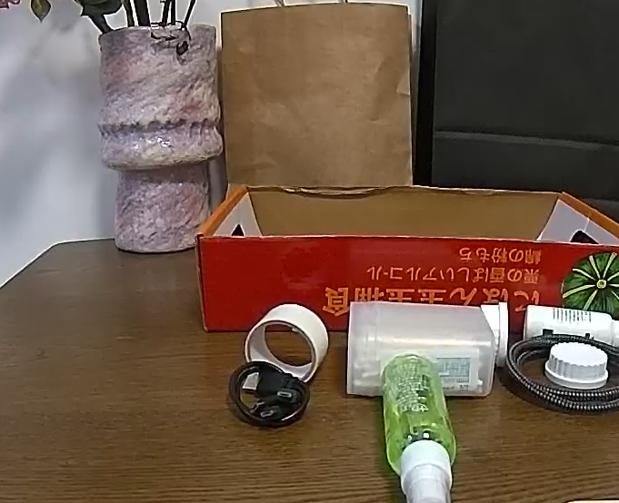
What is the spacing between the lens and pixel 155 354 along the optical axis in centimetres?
45.7

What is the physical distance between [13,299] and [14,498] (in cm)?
33.7

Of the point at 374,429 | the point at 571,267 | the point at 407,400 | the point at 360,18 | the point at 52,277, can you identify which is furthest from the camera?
the point at 360,18

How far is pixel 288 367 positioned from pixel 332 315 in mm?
86

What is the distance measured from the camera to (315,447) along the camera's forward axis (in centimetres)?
33.3

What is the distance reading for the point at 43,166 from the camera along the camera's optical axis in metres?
0.812

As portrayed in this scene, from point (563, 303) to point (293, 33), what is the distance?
0.429 meters

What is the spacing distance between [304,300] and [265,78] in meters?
0.348

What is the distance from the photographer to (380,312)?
0.402 m

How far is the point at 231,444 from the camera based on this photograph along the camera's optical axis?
338 mm

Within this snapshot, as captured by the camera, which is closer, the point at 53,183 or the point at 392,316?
the point at 392,316

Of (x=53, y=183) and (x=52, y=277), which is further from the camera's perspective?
(x=53, y=183)

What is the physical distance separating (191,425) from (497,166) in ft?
1.528

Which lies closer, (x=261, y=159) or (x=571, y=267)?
(x=571, y=267)

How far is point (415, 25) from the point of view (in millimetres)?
761

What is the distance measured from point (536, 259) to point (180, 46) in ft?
1.347

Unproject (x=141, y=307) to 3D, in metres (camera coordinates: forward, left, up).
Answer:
(0.553, 0.140, -0.043)

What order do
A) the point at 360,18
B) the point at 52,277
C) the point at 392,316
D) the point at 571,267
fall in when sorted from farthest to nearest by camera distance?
the point at 360,18 → the point at 52,277 → the point at 571,267 → the point at 392,316

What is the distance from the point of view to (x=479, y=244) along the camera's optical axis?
46.1 centimetres

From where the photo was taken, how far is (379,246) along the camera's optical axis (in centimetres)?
46.5

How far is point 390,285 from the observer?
472 mm

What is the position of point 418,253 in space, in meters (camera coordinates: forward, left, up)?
(0.464, -0.075, -0.001)

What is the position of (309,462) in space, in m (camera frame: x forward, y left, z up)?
(0.320, 0.001, -0.102)
